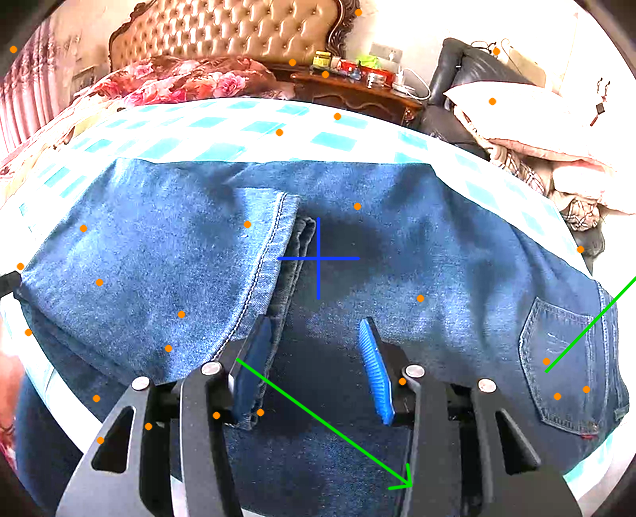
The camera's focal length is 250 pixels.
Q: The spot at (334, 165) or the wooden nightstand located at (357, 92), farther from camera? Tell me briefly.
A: The wooden nightstand located at (357, 92) is the more distant one.
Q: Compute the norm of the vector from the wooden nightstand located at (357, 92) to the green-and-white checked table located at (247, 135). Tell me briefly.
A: approx 80.3 cm
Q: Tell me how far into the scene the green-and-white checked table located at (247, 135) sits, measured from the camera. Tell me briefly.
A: The camera is 30.4 cm from the green-and-white checked table located at (247, 135).
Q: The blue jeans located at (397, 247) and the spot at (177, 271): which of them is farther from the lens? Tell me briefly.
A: I'd go with the blue jeans located at (397, 247).
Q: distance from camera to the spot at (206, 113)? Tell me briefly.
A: The spot at (206, 113) sits about 37.5 cm away.
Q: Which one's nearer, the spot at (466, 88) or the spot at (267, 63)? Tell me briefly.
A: The nearer one is the spot at (466, 88).
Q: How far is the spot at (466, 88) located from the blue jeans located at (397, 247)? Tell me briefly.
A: I'd say 93.8 cm.
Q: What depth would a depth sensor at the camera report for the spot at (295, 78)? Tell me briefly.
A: The camera is 83.1 cm from the spot at (295, 78).
